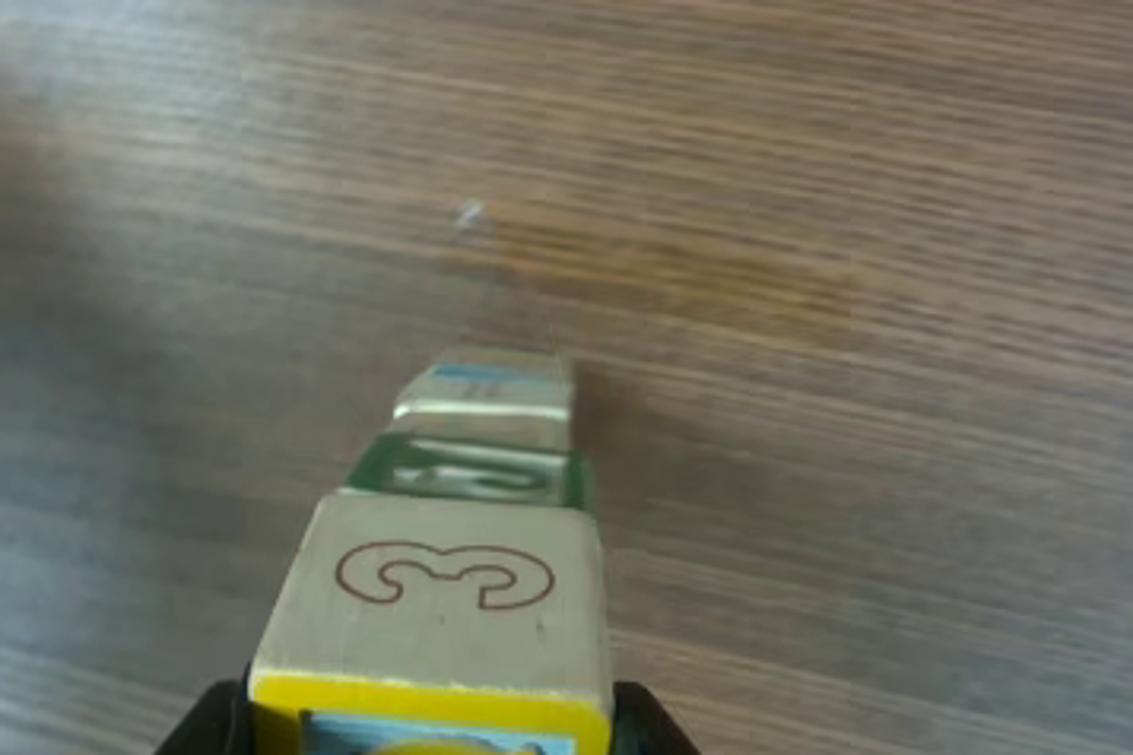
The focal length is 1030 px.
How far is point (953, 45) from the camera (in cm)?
21.4
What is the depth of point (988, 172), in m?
0.217
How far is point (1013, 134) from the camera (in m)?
0.215
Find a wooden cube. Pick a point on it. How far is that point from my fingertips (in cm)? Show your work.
Where the fingertips would meet: pixel (432, 734), depth ~ 9.5 cm
Wooden cube: pixel (433, 674), depth ~ 8.6 cm
Ahead = object depth - fingertip depth = 8.6 - 9.5 = -0.9 cm
Right of the fingertips ~ 0.0 cm
Down from the fingertips ~ -0.8 cm
Distance = sqrt(ahead**2 + right**2 + down**2) = sqrt((-0.9)**2 + 0.0**2 + (-0.8)**2) = 1.2 cm
